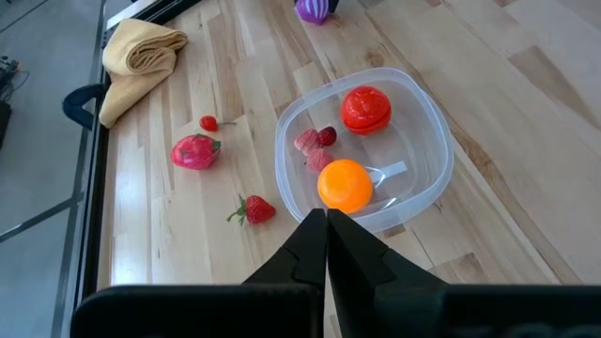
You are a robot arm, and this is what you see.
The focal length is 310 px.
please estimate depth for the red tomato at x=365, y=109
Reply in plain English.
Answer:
I'd say 30.8 cm.
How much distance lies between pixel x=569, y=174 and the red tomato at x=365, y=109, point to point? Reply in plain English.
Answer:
Somewhere around 18.4 cm.
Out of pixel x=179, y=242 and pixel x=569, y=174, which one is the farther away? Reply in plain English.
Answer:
Pixel x=179, y=242 is deeper.
